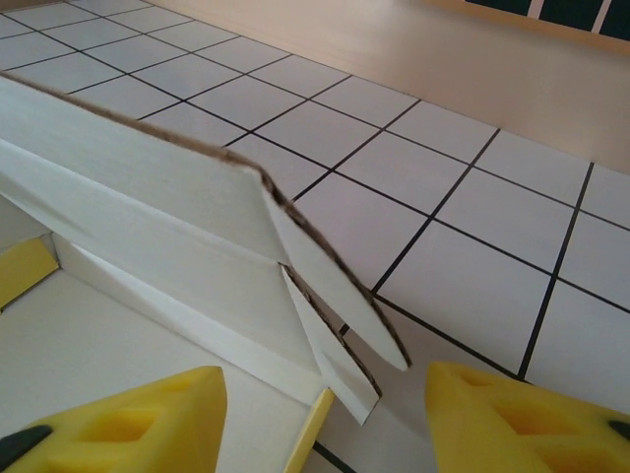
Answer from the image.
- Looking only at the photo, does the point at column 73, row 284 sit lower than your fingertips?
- No.
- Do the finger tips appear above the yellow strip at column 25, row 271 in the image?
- No.
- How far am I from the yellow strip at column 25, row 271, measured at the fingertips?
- 23 cm away.
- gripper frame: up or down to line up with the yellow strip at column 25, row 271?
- It's down.
